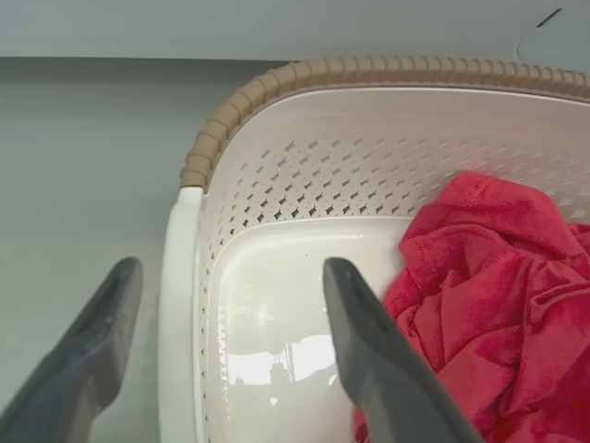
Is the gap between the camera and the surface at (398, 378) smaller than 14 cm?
yes
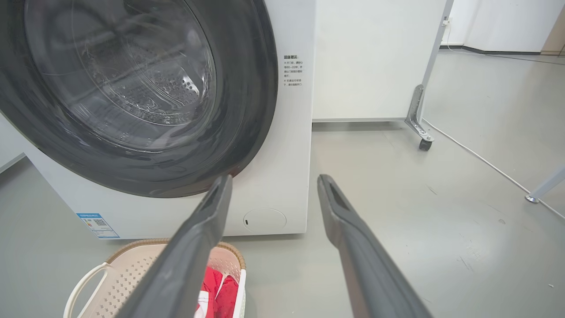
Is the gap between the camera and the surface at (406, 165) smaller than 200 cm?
yes
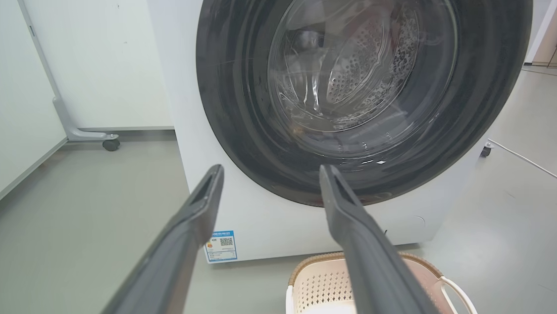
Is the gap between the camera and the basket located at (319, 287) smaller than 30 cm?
no
